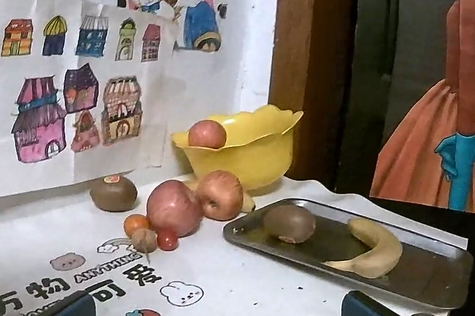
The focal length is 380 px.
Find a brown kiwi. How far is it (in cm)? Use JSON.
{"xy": [289, 222], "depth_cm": 46.3}
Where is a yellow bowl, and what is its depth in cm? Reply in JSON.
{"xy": [258, 151], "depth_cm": 55.7}
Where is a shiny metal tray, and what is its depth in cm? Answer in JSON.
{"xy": [433, 270], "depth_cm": 41.2}
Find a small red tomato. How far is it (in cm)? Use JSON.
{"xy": [167, 238], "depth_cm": 43.5}
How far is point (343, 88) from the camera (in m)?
0.865
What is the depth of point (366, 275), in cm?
38.6
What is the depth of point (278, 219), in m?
0.472
